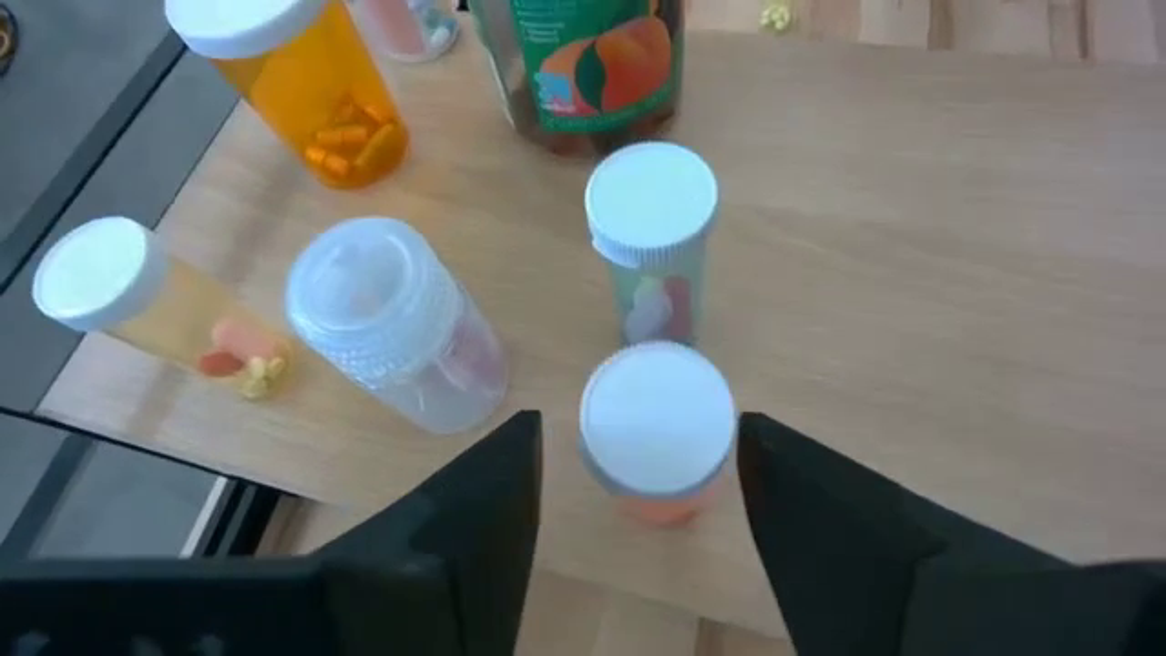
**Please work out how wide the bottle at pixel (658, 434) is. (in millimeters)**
About 26 mm across.

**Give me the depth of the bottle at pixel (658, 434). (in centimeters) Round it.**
Somewhere near 10 cm.

